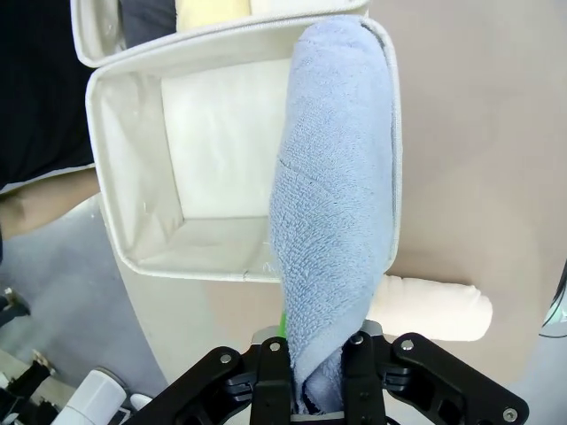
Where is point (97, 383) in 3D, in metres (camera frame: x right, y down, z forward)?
(-1.576, 1.420, 2.143)

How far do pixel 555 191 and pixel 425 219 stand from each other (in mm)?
210

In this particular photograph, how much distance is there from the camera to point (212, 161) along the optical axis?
0.41 meters

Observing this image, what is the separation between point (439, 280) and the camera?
417mm

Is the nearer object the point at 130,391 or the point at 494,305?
the point at 494,305

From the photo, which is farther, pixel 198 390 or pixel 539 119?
pixel 539 119

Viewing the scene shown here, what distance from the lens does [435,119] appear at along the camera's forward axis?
33.9 centimetres

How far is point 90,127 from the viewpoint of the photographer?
0.27 m

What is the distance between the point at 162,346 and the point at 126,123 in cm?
195.4

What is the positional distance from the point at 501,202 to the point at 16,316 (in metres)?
3.49

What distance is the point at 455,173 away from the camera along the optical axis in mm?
358

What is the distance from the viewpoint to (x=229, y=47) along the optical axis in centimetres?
25.9

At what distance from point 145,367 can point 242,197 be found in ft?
7.49

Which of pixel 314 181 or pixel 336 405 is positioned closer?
pixel 336 405

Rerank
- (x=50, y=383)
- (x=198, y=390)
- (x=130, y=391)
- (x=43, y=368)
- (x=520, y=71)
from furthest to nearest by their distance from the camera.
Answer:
(x=50, y=383), (x=43, y=368), (x=130, y=391), (x=520, y=71), (x=198, y=390)

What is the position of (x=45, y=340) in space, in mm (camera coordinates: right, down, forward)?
(-2360, 1233, 2404)

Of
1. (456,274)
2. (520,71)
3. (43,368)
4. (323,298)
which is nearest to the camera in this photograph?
(323,298)

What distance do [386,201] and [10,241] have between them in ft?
9.53

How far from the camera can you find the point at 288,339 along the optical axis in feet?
0.34

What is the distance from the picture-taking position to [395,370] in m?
0.10

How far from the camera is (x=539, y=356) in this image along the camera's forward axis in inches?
56.92

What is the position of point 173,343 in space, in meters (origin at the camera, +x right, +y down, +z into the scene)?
(-0.700, 0.815, 1.866)

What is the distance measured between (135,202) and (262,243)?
153 mm
